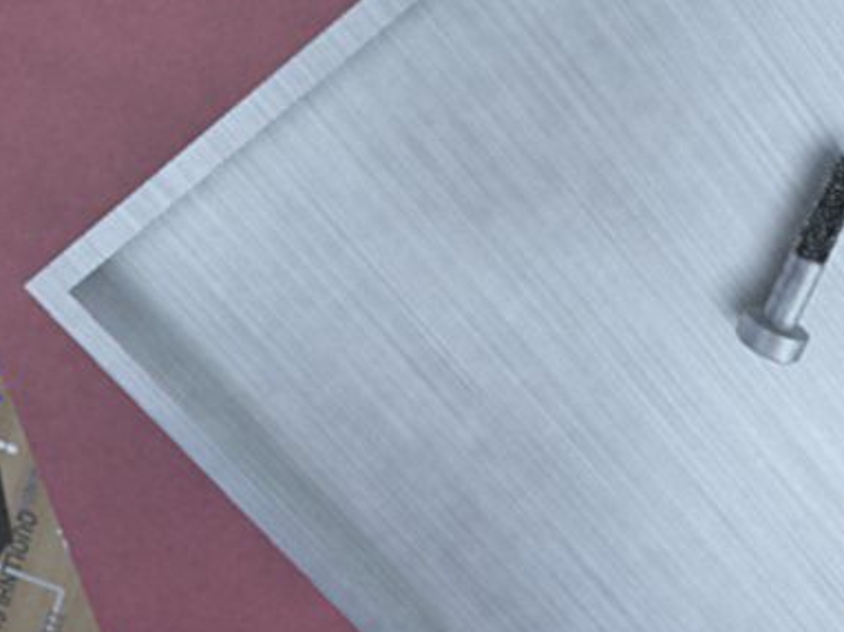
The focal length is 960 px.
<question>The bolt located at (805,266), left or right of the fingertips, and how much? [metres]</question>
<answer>Right 0.071 metres</answer>
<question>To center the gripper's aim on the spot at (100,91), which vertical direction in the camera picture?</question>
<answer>Up</answer>
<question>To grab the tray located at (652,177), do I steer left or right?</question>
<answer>Right</answer>
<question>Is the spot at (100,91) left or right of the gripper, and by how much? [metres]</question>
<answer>Left 0.086 metres</answer>
